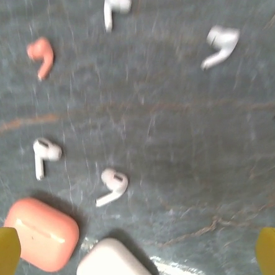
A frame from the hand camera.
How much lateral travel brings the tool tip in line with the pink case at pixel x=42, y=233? Left: 2.8 inches.
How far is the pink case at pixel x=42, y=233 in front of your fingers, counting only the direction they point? Approximately 2.6 inches.
